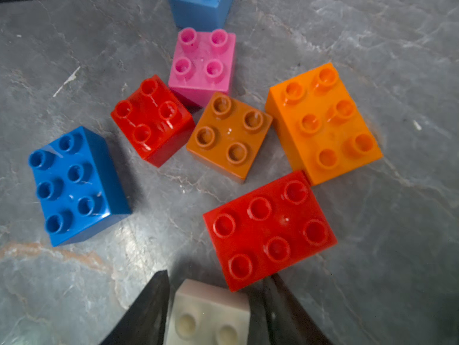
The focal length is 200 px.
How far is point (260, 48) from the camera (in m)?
0.123
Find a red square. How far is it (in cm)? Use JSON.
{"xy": [151, 120], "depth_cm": 10.0}
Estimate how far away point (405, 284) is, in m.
0.091
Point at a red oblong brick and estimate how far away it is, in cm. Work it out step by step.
Pixel: (269, 229)
Endpoints: (216, 254), (319, 205)
Size in the image = √((319 − 216)² + (254 − 205)²) = 114 px
True size ≈ 4.7 cm
Depth = focal length × true size ÷ size in the image = 200 × 4.7 ÷ 114 = 8.2 cm
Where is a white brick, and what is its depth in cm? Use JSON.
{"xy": [210, 312], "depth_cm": 7.8}
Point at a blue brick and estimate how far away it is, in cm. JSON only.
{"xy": [77, 186], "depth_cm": 9.7}
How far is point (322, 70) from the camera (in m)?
0.094
